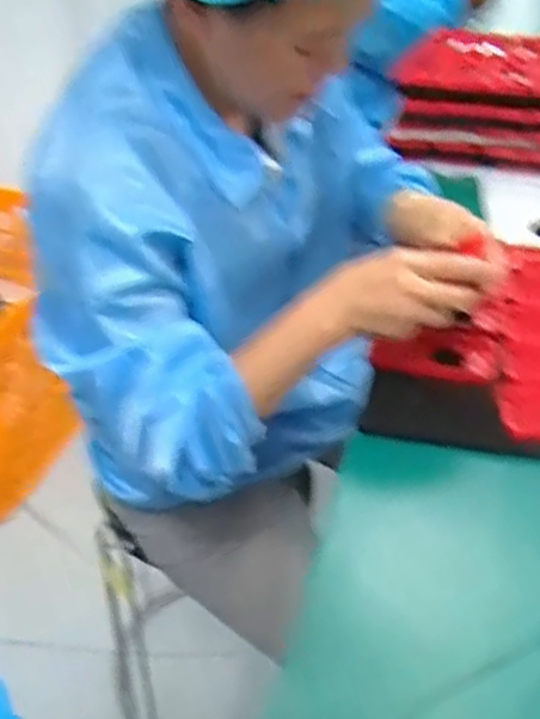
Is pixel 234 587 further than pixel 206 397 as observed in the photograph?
Yes

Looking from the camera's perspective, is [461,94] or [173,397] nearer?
[173,397]

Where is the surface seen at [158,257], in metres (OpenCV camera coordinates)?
(-0.095, -0.086, 0.698)

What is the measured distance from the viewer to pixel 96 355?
2.301 ft

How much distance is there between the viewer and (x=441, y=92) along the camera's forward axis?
120.5 centimetres

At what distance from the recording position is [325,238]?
2.966ft

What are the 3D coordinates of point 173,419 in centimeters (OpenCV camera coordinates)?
(-8.4, 5.4, 71.3)

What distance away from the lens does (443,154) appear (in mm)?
1215

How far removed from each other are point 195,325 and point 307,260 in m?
0.206

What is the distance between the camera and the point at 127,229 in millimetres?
663

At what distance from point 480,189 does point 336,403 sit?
1.520ft

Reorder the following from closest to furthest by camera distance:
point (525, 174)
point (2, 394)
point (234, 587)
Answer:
point (234, 587), point (525, 174), point (2, 394)

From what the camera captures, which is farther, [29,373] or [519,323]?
[29,373]

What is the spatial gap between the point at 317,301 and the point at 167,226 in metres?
0.144

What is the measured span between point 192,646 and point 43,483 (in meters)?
0.469

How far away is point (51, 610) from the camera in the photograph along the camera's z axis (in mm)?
1762

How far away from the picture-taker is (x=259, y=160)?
788mm

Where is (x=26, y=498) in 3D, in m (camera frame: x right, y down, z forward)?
(-0.507, 0.292, 1.703)

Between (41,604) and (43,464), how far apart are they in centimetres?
31.3

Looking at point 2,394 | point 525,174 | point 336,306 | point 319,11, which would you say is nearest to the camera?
point 319,11

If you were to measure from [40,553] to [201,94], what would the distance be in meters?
1.294

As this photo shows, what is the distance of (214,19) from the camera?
0.627 meters

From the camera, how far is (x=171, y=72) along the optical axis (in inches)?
27.27
